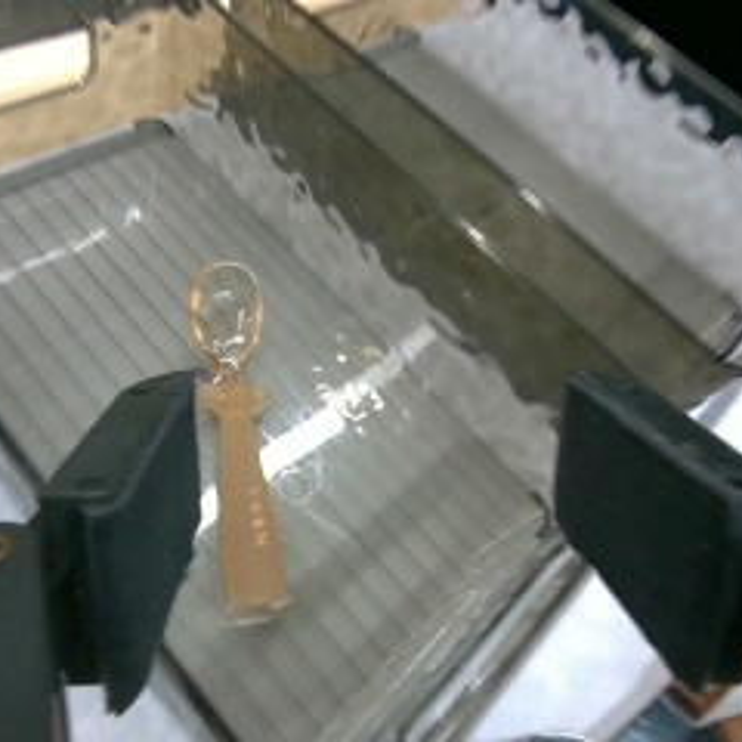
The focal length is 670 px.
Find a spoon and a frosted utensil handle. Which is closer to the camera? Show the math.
Spoon: pixel (227, 289), depth: about 27.9 cm
Frosted utensil handle: pixel (258, 595), depth: about 20.5 cm
Compare the depths: 20.5 < 27.9
Closer: frosted utensil handle
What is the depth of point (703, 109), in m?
0.317
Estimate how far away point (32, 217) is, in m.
0.274
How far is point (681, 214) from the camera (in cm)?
35.1
